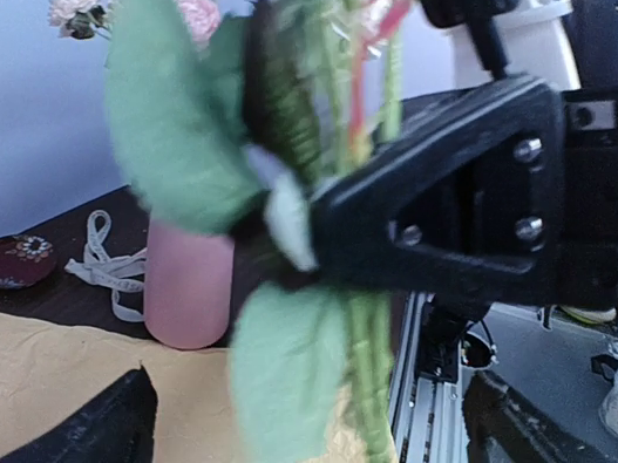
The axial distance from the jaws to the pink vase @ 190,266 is 11.8 inches.
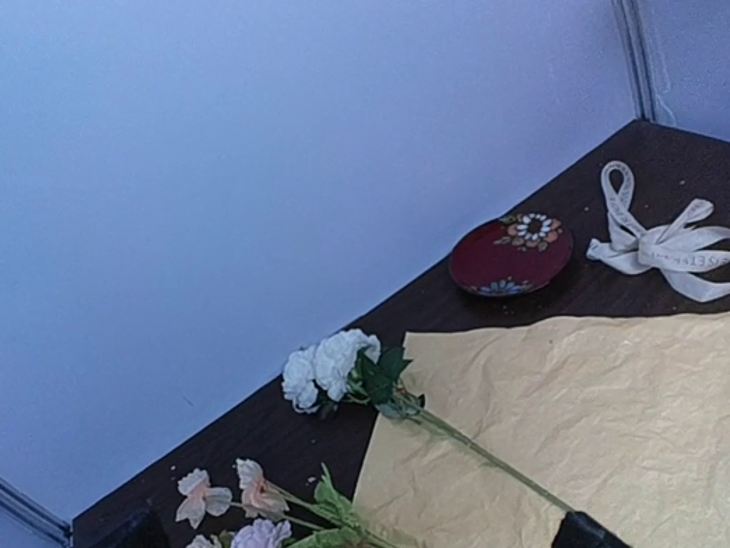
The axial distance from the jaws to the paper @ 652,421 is 7.8 inches.
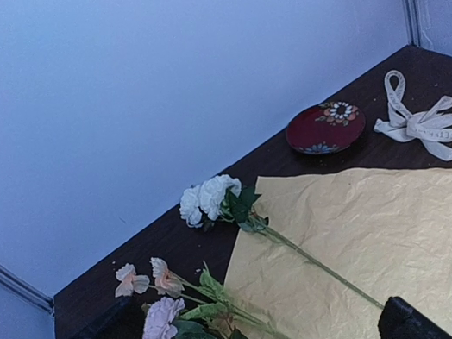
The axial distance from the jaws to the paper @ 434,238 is 7.6 inches.
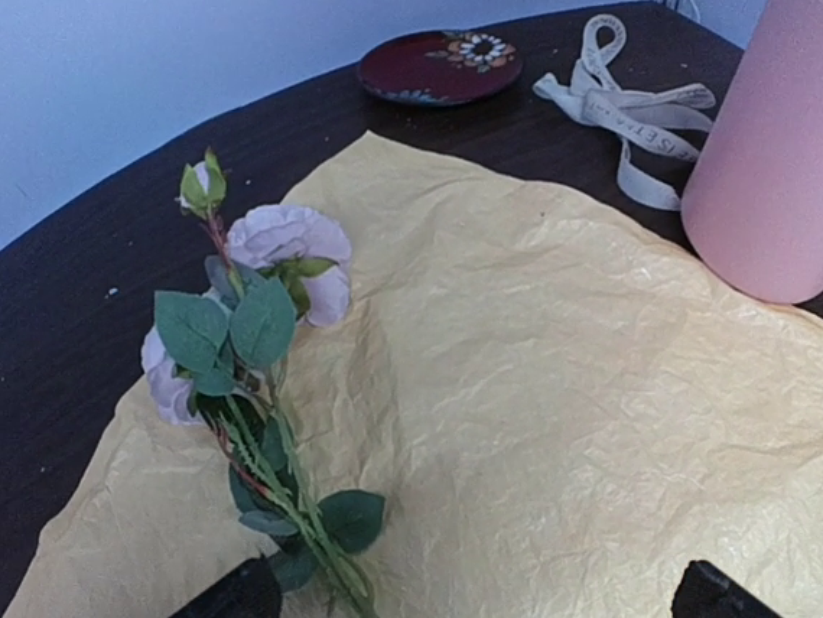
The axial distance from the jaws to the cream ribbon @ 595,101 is 13.4 inches.
